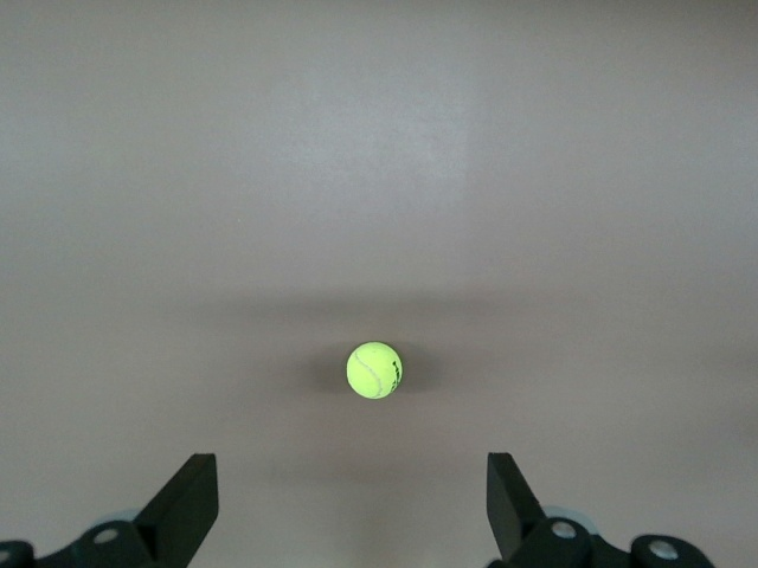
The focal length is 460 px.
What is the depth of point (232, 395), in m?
0.578
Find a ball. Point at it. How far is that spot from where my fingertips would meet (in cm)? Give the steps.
Where the fingertips would meet: at (353, 462), depth ≈ 16.4 cm
Ball: at (374, 370), depth ≈ 51.0 cm
Forward = object depth − fingertip depth = 51.0 − 16.4 = 34.6 cm
Right of the fingertips ≈ 0.2 cm
Down from the fingertips ≈ 2.9 cm
Straight-line distance = √(forward² + right² + down²) = √(34.6² + 0.2² + 2.9²) = 34.7 cm
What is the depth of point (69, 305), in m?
0.555
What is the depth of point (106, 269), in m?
0.547
